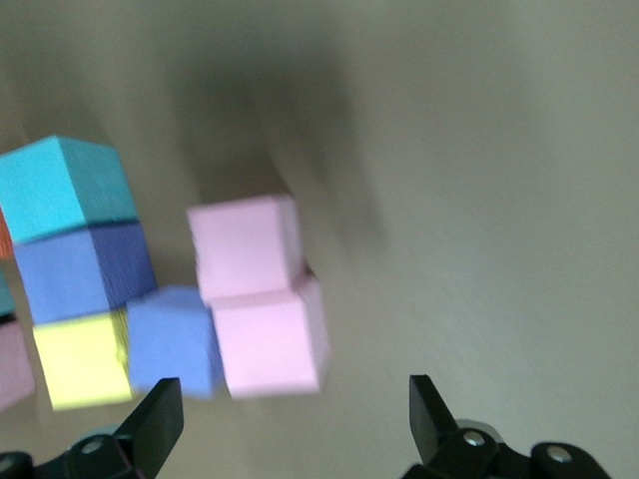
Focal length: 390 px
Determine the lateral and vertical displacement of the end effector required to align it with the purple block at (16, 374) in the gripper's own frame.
left by 25.3 cm; down by 7.6 cm
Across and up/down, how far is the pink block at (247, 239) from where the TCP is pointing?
left by 3.5 cm; up by 5.1 cm
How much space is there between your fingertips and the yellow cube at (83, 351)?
18.9 cm
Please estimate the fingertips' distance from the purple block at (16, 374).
31.1 cm
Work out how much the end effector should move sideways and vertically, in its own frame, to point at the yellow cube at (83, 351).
left by 15.5 cm; down by 3.0 cm
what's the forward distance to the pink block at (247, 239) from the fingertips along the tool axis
8.4 cm
